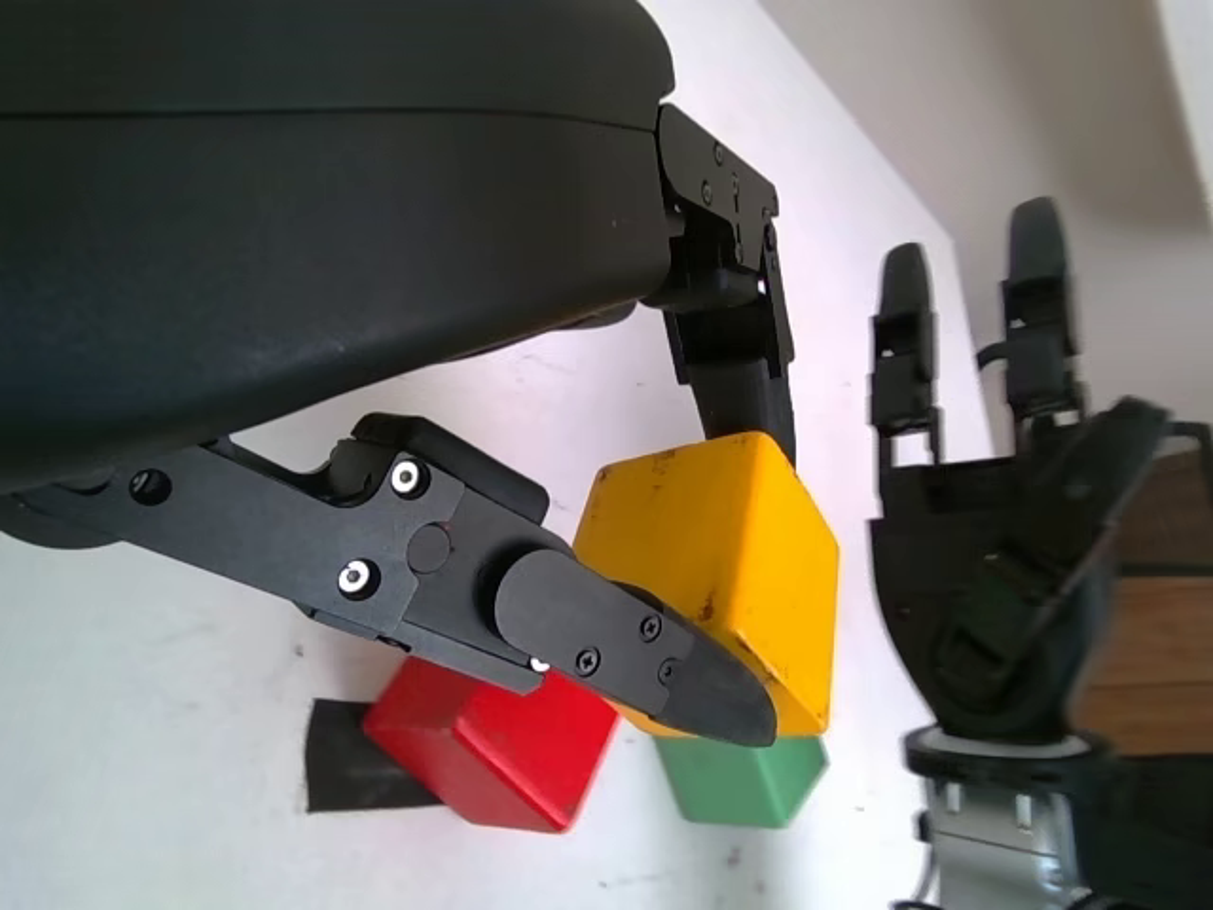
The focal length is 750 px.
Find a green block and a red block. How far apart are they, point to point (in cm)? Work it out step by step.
Green block: pixel (726, 785), depth: about 27.7 cm
Red block: pixel (512, 759), depth: about 18.9 cm
Difference across the image: about 8.4 cm
Depth difference = 27.7 - 18.9 = 8.8 cm
Straight-line distance = sqrt(difference across the image^2 + depth difference^2) = sqrt(8.4^2 + 8.8^2) = 12.2 cm
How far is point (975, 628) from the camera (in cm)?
25.8
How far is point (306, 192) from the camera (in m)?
0.05
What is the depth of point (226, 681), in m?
0.19
